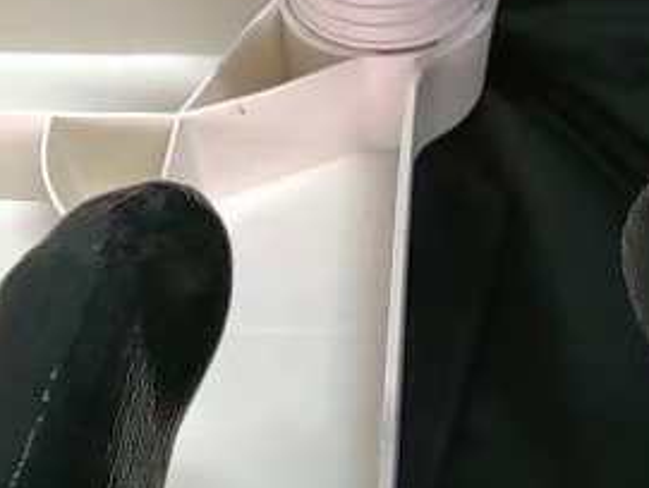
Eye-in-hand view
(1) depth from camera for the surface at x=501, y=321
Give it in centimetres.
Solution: ~22.4 centimetres
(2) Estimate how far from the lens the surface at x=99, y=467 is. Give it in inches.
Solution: ~2.6 inches
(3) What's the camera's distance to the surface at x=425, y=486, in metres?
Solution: ~0.204 metres
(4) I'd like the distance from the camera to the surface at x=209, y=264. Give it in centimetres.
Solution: ~9.4 centimetres
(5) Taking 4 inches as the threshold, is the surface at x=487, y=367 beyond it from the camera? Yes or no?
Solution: yes
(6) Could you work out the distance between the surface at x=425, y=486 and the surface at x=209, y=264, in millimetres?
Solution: ~124 millimetres
